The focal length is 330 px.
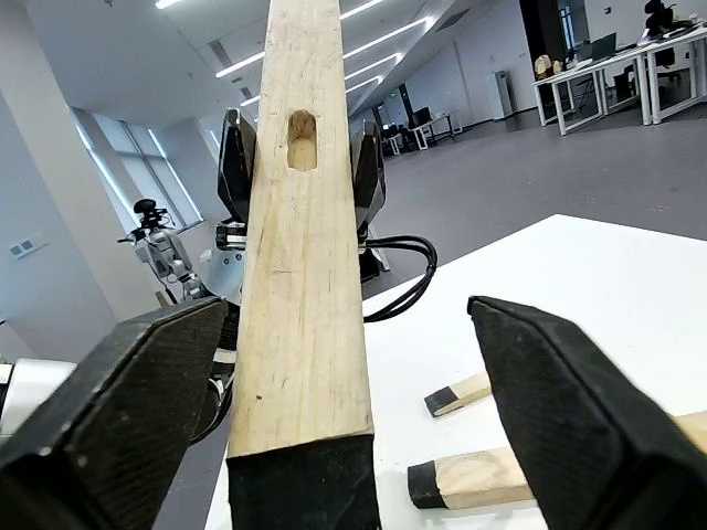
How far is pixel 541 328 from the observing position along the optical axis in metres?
0.069

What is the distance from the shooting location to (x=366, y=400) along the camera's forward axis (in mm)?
79

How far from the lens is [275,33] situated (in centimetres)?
15.0

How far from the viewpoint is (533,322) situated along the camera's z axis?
0.071 m

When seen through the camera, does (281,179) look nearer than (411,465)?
Yes

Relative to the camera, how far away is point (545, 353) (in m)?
0.065

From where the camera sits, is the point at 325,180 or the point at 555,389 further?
the point at 325,180

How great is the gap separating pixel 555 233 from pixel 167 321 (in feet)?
2.321

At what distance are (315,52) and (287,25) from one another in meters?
0.026

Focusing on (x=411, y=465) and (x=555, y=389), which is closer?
(x=555, y=389)

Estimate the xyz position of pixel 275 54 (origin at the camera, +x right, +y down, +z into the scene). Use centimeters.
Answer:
(-3.2, -9.8, 14.2)

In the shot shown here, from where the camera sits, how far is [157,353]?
69 millimetres

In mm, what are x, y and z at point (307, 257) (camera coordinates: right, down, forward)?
(-13, -8, 98)

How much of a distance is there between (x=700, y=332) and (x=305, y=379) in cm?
43.2

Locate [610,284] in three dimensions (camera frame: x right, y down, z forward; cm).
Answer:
(34.4, -0.2, 44.4)

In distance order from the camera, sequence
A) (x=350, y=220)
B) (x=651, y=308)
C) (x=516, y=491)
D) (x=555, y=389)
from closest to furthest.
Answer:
(x=555, y=389) < (x=350, y=220) < (x=516, y=491) < (x=651, y=308)

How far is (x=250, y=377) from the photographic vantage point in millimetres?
82

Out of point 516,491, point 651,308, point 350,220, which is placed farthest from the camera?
point 651,308

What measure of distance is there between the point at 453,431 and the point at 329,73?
1.100 ft

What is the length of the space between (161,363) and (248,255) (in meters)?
0.041

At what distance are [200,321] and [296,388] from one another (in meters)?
0.032

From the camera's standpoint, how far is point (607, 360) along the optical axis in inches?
2.39

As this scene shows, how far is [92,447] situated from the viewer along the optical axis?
5.0cm
